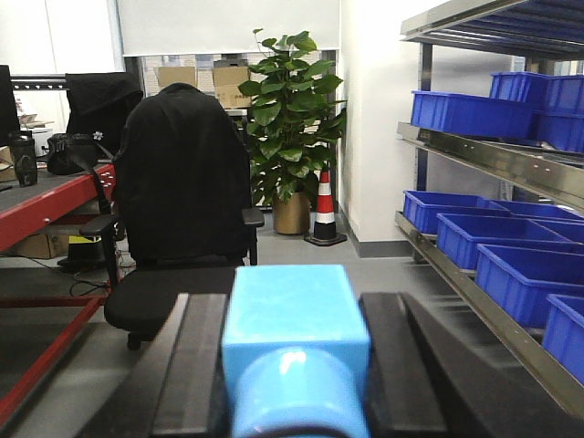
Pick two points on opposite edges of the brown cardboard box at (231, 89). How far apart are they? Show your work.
True size ≈ 26.6 cm
Edges: (231, 66), (232, 107)
Size in the image = √((232 - 231)² + (107 - 66)²) = 41 px
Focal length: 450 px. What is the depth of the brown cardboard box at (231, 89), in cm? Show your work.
Depth = focal length · true size / size in the image = 450 · 26.6 / 41 = 292.0 cm
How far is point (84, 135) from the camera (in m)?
2.045
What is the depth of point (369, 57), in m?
2.486
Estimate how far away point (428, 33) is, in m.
2.159
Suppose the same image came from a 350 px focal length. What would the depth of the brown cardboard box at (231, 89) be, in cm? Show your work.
Depth = focal length · true size / size in the image = 350 · 26.6 / 41 = 227.1 cm
